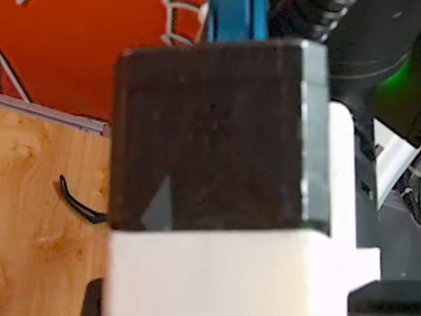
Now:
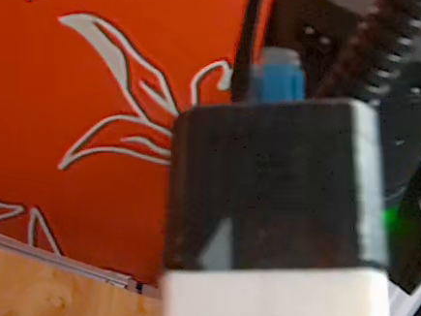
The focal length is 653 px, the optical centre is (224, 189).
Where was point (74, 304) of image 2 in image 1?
[43, 153]
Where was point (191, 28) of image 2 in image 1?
out of view
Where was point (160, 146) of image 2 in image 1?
out of view
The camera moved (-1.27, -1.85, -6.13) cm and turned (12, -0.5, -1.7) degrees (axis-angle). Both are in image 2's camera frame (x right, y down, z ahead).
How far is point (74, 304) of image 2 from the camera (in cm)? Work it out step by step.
In image 1: (43, 153)
Lens distortion: small, but non-square pixels can throw off triangulation
Depth: about 68.7 cm
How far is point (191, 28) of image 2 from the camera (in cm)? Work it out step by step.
In image 1: out of view, so can't triangulate
Depth: about 69.7 cm
